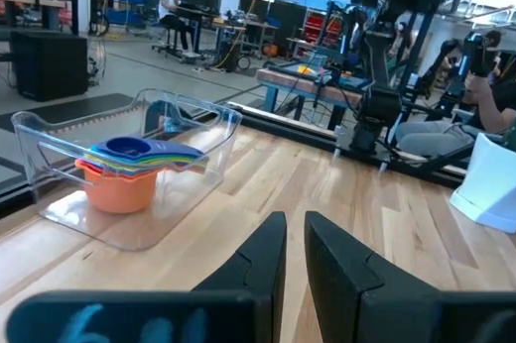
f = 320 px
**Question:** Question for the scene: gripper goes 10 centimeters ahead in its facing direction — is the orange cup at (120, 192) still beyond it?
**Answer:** yes

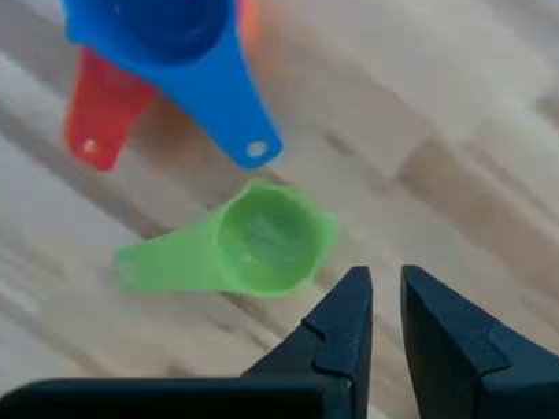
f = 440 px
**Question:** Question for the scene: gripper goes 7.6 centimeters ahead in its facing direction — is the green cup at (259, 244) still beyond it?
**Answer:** yes

